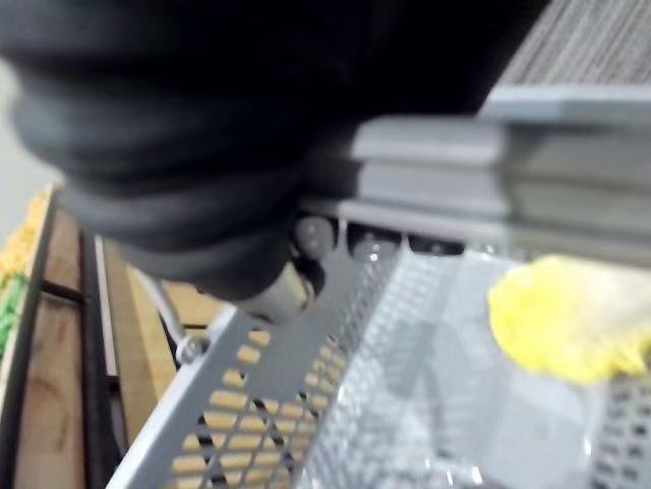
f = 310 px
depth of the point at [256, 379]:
19.5 cm
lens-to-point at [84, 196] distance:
5.4 cm
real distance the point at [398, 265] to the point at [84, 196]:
28.9 cm
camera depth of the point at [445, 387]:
25.1 cm
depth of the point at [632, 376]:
18.0 cm
